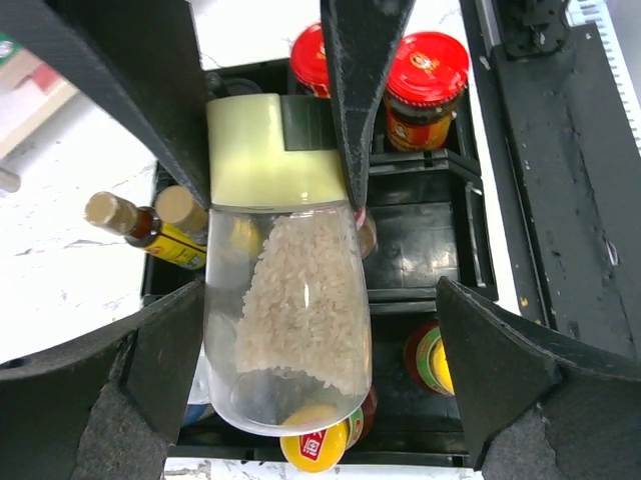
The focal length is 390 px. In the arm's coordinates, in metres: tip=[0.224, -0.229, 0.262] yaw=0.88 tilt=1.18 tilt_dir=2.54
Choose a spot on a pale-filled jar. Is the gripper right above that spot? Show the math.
Pale-filled jar: at (287, 335)
Spot straight below the gripper: (321, 290)
Error right in the picture ≈ -0.005 m
Error up in the picture ≈ -0.017 m
Picture right, in the arm's axes = (cos(yaw), sin(yaw)) = (cos(0.88), sin(0.88)) = (0.637, 0.771)
Picture up, in the arm's axes = (-sin(yaw), cos(yaw)) = (-0.771, 0.637)
Move = error right × picture right + error up × picture up = -0.005 × (0.637, 0.771) + (-0.017) × (-0.771, 0.637) = (0.010, -0.015) m
New position = tip + move = (0.224, -0.229) + (0.010, -0.015) = (0.234, -0.244) m
Distance to move = √(0.010² + (-0.015)²) = 0.018 m
Lined up (within 0.02 m)? 0.018 < 0.02, so yes
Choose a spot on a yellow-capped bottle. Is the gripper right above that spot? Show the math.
Yellow-capped bottle: at (314, 452)
Spot straight below the gripper: (321, 290)
Error right in the picture ≈ -0.016 m
Error up in the picture ≈ -0.068 m
Picture right, in the arm's axes = (cos(yaw), sin(yaw)) = (cos(0.88), sin(0.88)) = (0.637, 0.771)
Picture up, in the arm's axes = (-sin(yaw), cos(yaw)) = (-0.771, 0.637)
Move = error right × picture right + error up × picture up = -0.016 × (0.637, 0.771) + (-0.068) × (-0.771, 0.637) = (0.042, -0.056) m
New position = tip + move = (0.224, -0.229) + (0.042, -0.056) = (0.266, -0.285) m
Distance to move = √(0.042² + (-0.056)²) = 0.070 m
Lined up (within 0.02 m)? 0.070 ≥ 0.02, so no
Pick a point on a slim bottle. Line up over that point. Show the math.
Slim bottle: at (110, 212)
Spot straight below the gripper: (321, 290)
Error right in the picture ≈ -0.179 m
Error up in the picture ≈ 0.078 m
Picture right, in the arm's axes = (cos(yaw), sin(yaw)) = (cos(0.88), sin(0.88)) = (0.637, 0.771)
Picture up, in the arm's axes = (-sin(yaw), cos(yaw)) = (-0.771, 0.637)
Move = error right × picture right + error up × picture up = -0.179 × (0.637, 0.771) + 0.078 × (-0.771, 0.637) = (-0.174, -0.088) m
New position = tip + move = (0.224, -0.229) + (-0.174, -0.088) = (0.050, -0.317) m
Distance to move = √((-0.174)² + (-0.088)²) = 0.195 m
Lined up before moving (within 0.02 m)? 0.195 ≥ 0.02, so no
